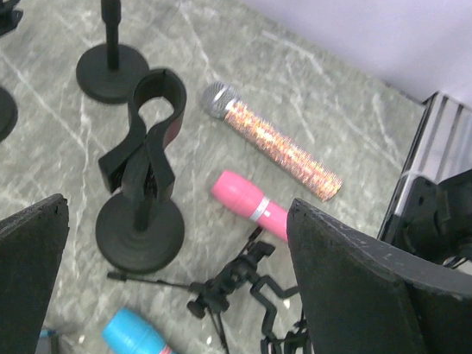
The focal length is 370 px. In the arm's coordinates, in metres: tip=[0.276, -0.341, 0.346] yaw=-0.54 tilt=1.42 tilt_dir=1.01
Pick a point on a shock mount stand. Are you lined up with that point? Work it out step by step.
Shock mount stand: at (237, 274)
Spot straight below the gripper: (143, 317)
Gap right in the image ~ 0.088 m
Gap up in the image ~ 0.032 m
Image right, in the arm's axes = (cos(yaw), sin(yaw)) = (cos(-0.54), sin(-0.54)) = (0.858, -0.514)
Image up, in the arm's axes = (-sin(yaw), cos(yaw)) = (0.514, 0.858)
Move = gap right * image right + gap up * image up = 0.088 * (0.858, -0.514) + 0.032 * (0.514, 0.858) = (0.092, -0.018) m
Target = tip + move = (0.276, -0.341) + (0.092, -0.018) = (0.368, -0.359) m
Length of the move = sqrt(0.092**2 + (-0.018)**2) = 0.094 m
Lined up (within 0.02 m)? 0.094 >= 0.02, so no
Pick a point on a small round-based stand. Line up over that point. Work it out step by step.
Small round-based stand: at (141, 227)
Spot straight below the gripper: (143, 317)
Gap right in the image ~ -0.013 m
Gap up in the image ~ 0.094 m
Image right, in the arm's axes = (cos(yaw), sin(yaw)) = (cos(-0.54), sin(-0.54)) = (0.858, -0.514)
Image up, in the arm's axes = (-sin(yaw), cos(yaw)) = (0.514, 0.858)
Move = gap right * image right + gap up * image up = -0.013 * (0.858, -0.514) + 0.094 * (0.514, 0.858) = (0.037, 0.087) m
Target = tip + move = (0.276, -0.341) + (0.037, 0.087) = (0.313, -0.254) m
Length of the move = sqrt(0.037**2 + 0.087**2) = 0.095 m
Lined up to begin with (within 0.02 m)? 0.095 >= 0.02, so no
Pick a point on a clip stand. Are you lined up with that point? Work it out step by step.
Clip stand: at (113, 67)
Spot straight below the gripper: (143, 317)
Gap right in the image ~ -0.073 m
Gap up in the image ~ 0.334 m
Image right, in the arm's axes = (cos(yaw), sin(yaw)) = (cos(-0.54), sin(-0.54)) = (0.858, -0.514)
Image up, in the arm's axes = (-sin(yaw), cos(yaw)) = (0.514, 0.858)
Move = gap right * image right + gap up * image up = -0.073 * (0.858, -0.514) + 0.334 * (0.514, 0.858) = (0.109, 0.324) m
Target = tip + move = (0.276, -0.341) + (0.109, 0.324) = (0.385, -0.017) m
Length of the move = sqrt(0.109**2 + 0.324**2) = 0.342 m
Lined up (within 0.02 m)? 0.342 >= 0.02, so no
